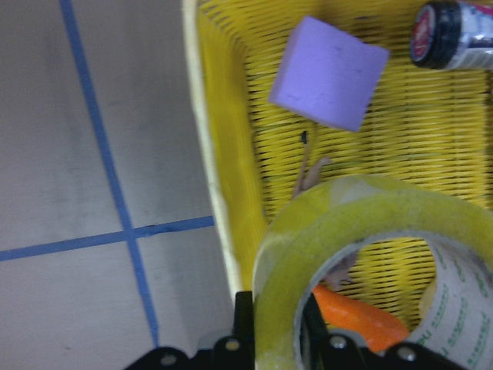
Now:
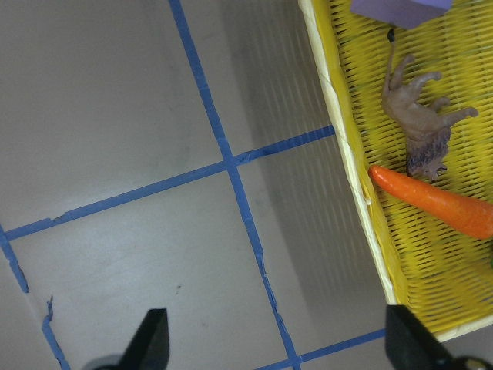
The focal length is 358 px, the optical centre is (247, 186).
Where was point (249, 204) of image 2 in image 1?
[146, 278]
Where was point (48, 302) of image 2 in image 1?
out of view
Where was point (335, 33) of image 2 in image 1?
[251, 120]
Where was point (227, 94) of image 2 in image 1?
[131, 165]
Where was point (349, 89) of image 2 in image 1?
[261, 179]
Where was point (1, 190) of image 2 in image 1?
out of view
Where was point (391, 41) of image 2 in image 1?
[306, 141]
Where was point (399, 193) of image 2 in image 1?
hidden
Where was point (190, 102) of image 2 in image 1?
[91, 168]
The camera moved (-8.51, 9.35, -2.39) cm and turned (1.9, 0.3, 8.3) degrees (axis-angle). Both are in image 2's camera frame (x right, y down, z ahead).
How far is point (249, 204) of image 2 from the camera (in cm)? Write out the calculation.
Match in image 1: (146, 278)
Lens distortion: small
Corrected for the turn = (146, 278) rotated by (-1.9, -0.3, -8.3) degrees = (158, 305)
Shift in y = 305 − 204 = 101 px
Pixels from centre = 305 − 186 = 119 px
Depth = (focal length × move down − pixels from centre × move ahead) / shift = (358 × 9.35 − 119 × (-2.39)) / 101 = (3347.3 − (-284.41)) / 101 = 3631.71 / 101 = 36.0 cm
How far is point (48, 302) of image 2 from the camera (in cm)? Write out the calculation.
Match in image 1: out of view, so can't triangulate
Estimated depth ≈ 37.1 cm
